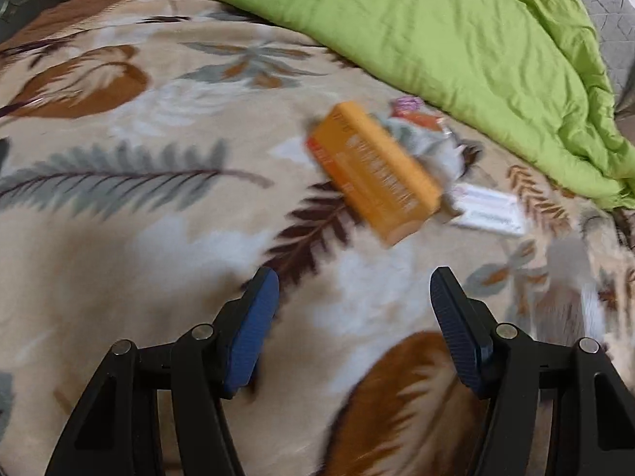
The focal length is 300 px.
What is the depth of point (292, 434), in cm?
10.8
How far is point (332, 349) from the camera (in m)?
0.150
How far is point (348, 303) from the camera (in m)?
0.175
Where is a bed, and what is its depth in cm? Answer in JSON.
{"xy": [115, 260], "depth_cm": 12.2}
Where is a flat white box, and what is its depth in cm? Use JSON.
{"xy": [488, 209], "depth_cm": 28.3}
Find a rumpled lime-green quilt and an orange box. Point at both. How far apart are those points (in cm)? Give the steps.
Rumpled lime-green quilt: at (406, 8), depth ≈ 38.5 cm
Orange box: at (377, 173), depth ≈ 20.9 cm
Difference across the image ≈ 27.5 cm
Depth difference = 38.5 − 20.9 = 17.6 cm
Total distance = √(difference across the image² + depth difference²) = √(27.5² + 17.6²) = 32.6 cm
